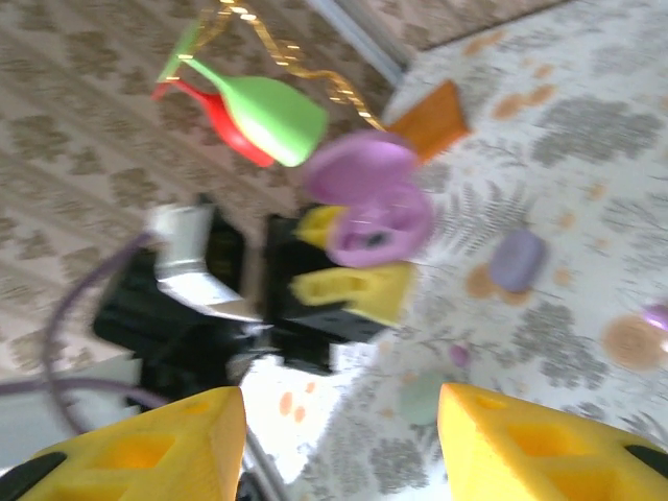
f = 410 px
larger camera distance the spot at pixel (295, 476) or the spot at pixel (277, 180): The spot at pixel (277, 180)
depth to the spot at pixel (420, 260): 507 mm
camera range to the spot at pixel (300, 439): 524 mm
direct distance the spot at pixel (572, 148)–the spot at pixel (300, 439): 466 mm
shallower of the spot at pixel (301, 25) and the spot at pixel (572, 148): The spot at pixel (572, 148)
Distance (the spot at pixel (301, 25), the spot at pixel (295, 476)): 723 mm
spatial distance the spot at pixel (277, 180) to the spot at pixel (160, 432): 709 mm
